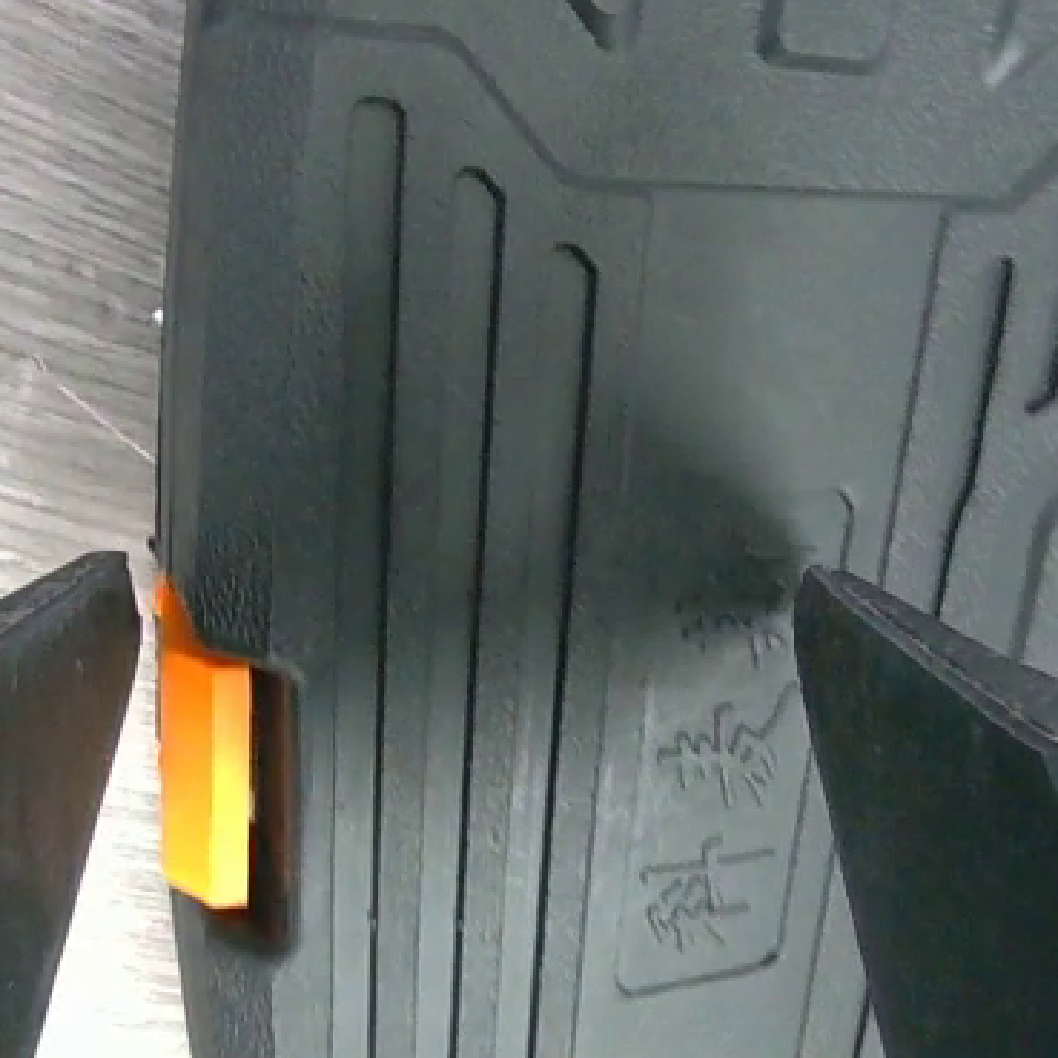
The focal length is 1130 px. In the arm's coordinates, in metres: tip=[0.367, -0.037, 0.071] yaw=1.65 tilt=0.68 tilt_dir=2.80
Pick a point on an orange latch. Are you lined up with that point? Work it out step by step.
Orange latch: pixel (207, 781)
Going straight down, the gripper lands at: (463, 583)
Error right in the picture ≈ -0.035 m
Error up in the picture ≈ -0.023 m
Picture right, in the arm's axes = (cos(yaw), sin(yaw)) = (cos(1.65), sin(1.65)) = (-0.079, 0.997)
Picture up, in the arm's axes = (-sin(yaw), cos(yaw)) = (-0.997, -0.079)
Move = error right * picture right + error up * picture up = -0.035 * (-0.079, 0.997) + (-0.023) * (-0.997, -0.079) = (0.026, -0.033) m
Goal = tip + move = (0.367, -0.037) + (0.026, -0.033) = (0.393, -0.070) m
Length of the move = sqrt(0.026^2 + (-0.033)^2) = 0.042 m
Lined up (within 0.02 m)? 0.042 >= 0.02, so no
